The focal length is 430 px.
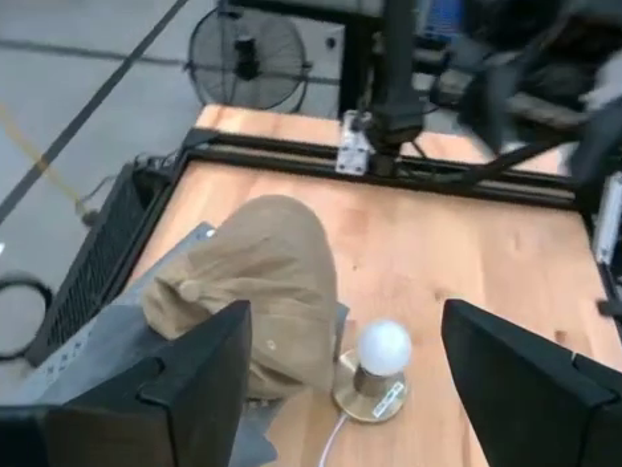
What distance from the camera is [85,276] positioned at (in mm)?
964

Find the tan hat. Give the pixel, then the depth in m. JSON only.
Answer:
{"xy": [263, 283], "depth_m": 0.362}

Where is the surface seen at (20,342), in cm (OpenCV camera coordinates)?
(-96.5, 36.4, 139.6)

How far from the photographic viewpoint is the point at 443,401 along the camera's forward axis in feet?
1.793

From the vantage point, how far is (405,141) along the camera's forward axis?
0.720 m

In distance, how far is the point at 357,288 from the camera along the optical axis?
25.79 inches

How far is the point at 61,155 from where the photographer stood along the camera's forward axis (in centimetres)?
201.3

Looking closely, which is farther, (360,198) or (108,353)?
(360,198)

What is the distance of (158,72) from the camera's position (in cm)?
250.6

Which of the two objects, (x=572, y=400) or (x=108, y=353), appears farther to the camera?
(x=108, y=353)

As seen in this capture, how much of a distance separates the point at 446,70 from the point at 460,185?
1.507 ft

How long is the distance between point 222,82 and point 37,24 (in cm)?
168.4

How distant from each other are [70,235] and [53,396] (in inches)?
61.66

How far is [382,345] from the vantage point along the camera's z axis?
447mm

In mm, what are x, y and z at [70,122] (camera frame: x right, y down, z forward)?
(-1226, -565, 2168)

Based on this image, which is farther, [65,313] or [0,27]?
[0,27]

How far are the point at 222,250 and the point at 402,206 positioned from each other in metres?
0.471

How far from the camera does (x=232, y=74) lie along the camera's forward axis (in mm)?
2104
